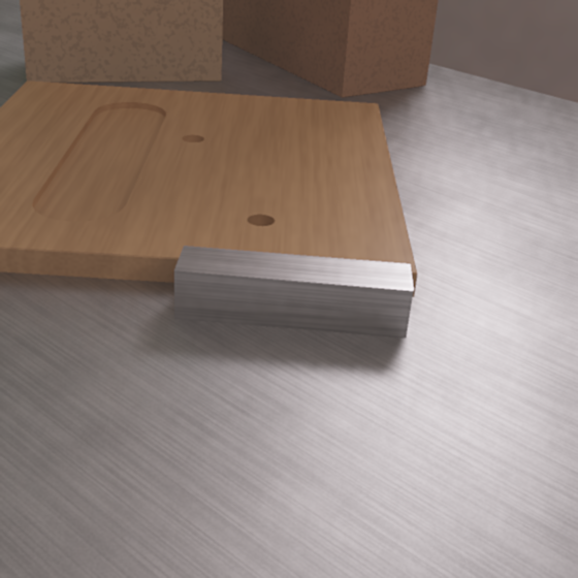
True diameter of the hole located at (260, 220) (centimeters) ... 1.2 centimetres
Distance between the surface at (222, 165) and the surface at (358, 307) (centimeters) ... 14.1 centimetres
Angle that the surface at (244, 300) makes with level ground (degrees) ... 90°
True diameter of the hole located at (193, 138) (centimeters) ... 1.2 centimetres
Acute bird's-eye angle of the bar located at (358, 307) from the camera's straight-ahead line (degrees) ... 88°
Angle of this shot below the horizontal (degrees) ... 30°
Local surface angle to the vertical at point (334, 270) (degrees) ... 90°
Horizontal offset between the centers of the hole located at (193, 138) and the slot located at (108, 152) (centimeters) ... 4.7 centimetres
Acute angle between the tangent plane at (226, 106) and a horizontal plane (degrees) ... 0°
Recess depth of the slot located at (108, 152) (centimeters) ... 0.4 centimetres
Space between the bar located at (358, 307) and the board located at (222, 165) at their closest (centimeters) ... 0.7 centimetres
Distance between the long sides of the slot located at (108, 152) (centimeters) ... 4.0 centimetres
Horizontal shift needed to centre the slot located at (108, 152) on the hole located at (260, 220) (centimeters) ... 10.3 centimetres
